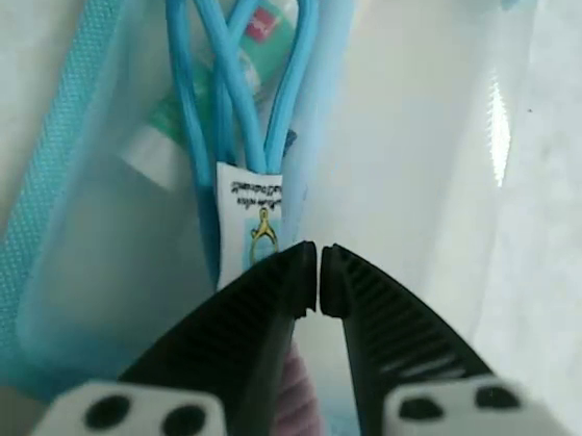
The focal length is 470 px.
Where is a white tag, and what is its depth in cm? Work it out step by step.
Location: (248, 196)
Endpoints: (221, 225), (280, 225)
Apparent size = 280 − 221 = 59 px
True size ≈ 1.6 cm
Distance from the camera = focal length × true size / apparent size = 470 × 1.6 / 59 = 12.7 cm
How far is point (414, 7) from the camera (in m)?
0.176
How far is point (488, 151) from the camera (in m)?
0.179
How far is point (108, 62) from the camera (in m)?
0.152
